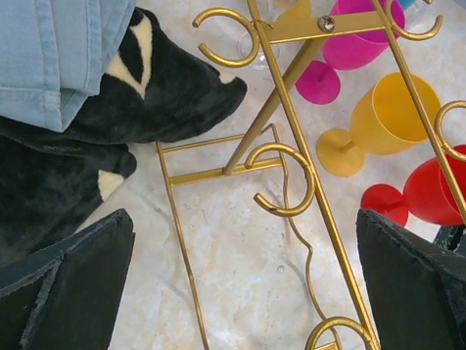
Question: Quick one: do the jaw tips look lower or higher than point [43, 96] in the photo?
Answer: lower

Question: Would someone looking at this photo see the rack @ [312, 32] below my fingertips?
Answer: no

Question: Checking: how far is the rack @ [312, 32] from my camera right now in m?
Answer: 0.203

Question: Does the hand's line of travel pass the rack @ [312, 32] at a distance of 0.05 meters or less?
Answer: yes

